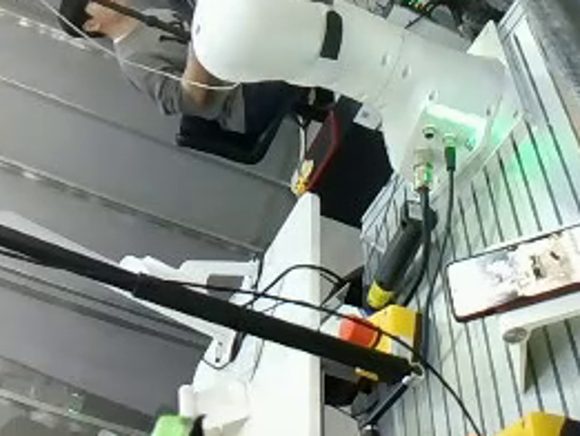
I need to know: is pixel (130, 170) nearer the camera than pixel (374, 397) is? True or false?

false

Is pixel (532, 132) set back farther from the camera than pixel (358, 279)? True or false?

false

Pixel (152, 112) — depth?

approximately 429.9 centimetres

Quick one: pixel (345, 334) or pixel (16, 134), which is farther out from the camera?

pixel (16, 134)

